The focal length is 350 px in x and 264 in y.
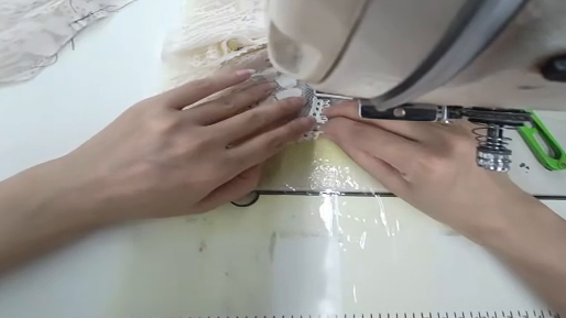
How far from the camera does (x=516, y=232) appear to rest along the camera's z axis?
0.215 meters

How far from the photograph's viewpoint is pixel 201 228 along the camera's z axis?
0.243m

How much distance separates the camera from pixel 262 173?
0.241 m

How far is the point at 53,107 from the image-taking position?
0.866 ft

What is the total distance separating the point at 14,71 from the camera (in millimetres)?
239

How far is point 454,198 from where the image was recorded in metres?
0.200

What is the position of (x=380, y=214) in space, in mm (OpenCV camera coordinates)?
(67, 46, 257)

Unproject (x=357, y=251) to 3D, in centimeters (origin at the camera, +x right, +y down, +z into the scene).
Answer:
(4.8, 7.2, 25.0)

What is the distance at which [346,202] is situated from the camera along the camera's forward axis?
0.256 m

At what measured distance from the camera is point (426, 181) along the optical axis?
19.1 cm

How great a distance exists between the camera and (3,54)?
0.230m
